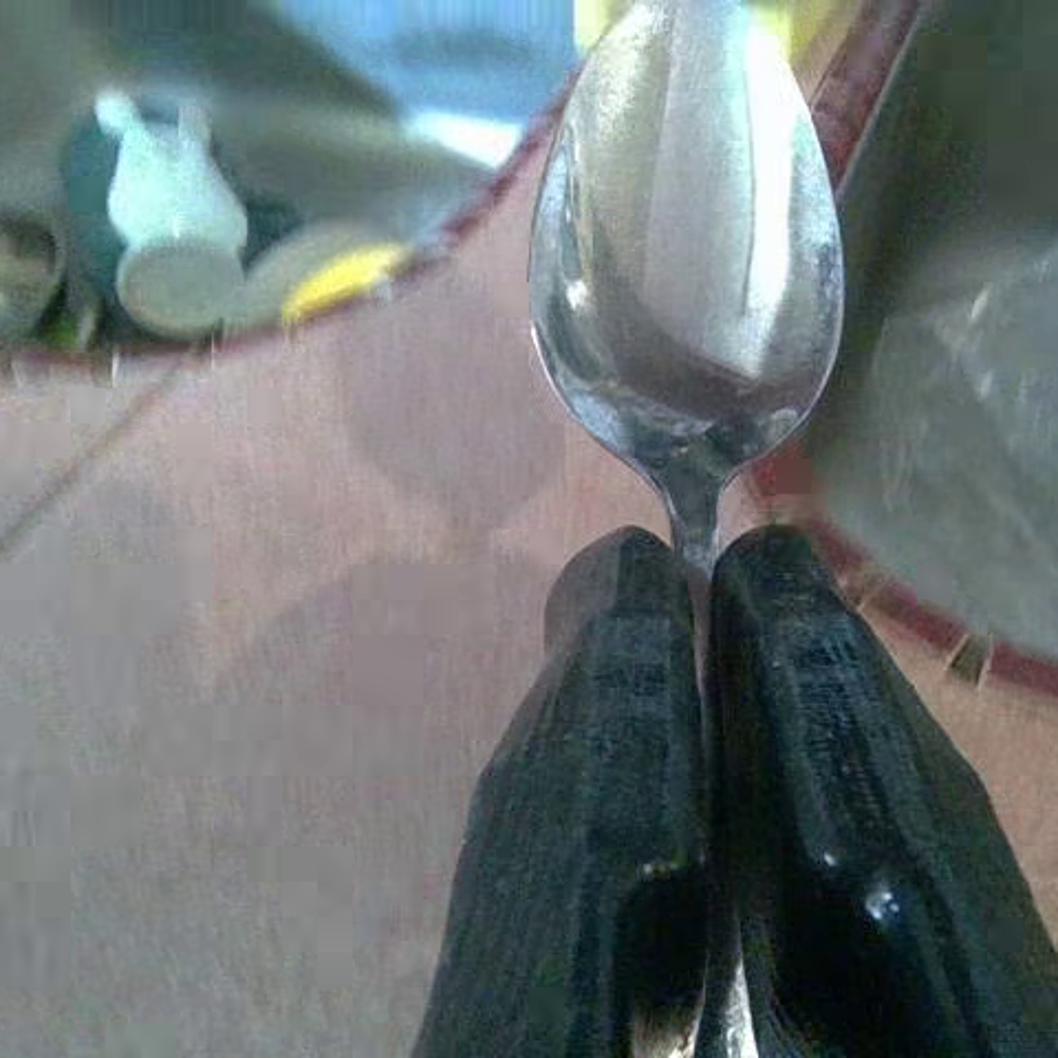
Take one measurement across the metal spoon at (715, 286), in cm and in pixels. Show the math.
Physical span ~ 4.1 cm
Edge pixels: (530, 286), (843, 286)
Span in the image = 843 - 530 = 313 px
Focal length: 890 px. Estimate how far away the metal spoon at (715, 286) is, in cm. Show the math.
Distance from the camera = focal length * physical span / span in the image = 890 * 4.1 / 313 = 11.7 cm
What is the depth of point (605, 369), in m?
0.114
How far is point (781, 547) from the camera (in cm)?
9.5
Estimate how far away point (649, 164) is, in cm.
11.3
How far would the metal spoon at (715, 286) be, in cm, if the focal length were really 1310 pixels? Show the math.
Distance from the camera = focal length * physical span / span in the image = 1310 * 4.1 / 313 = 17.2 cm
